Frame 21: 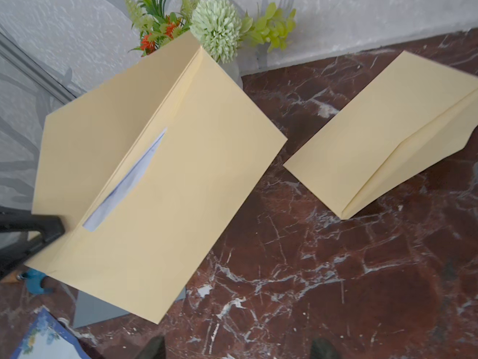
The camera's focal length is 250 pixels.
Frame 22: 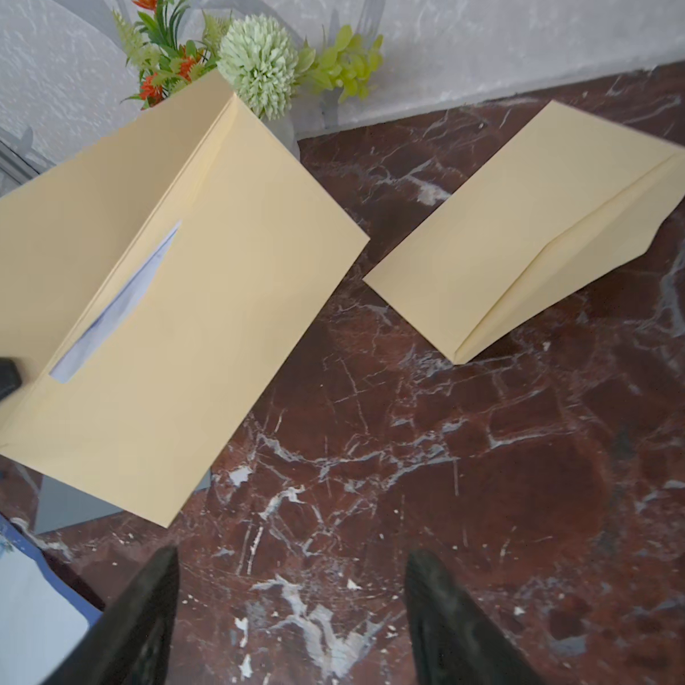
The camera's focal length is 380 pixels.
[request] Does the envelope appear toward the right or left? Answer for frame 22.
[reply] right
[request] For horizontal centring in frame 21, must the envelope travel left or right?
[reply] left
